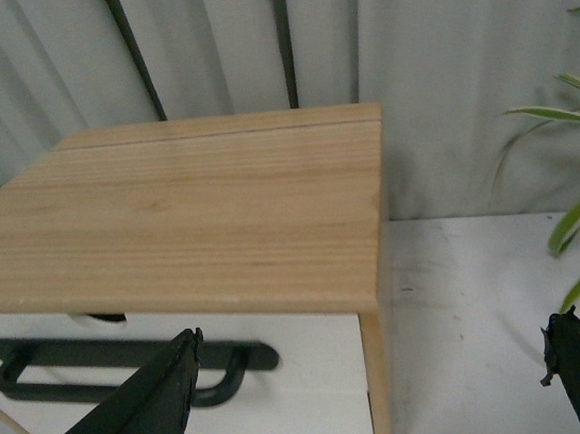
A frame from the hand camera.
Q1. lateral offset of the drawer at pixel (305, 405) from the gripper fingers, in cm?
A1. 1.8 centimetres to the left

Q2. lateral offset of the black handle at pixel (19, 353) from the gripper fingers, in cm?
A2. 21.1 centimetres to the left

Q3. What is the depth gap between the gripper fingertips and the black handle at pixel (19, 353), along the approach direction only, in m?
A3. 0.129 metres

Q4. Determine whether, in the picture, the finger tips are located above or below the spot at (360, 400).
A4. above

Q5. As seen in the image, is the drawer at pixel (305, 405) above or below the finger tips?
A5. below

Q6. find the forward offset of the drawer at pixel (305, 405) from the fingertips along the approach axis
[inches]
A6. 4.9 inches

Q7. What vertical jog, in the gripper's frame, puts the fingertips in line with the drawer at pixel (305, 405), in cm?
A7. 18.7 centimetres down

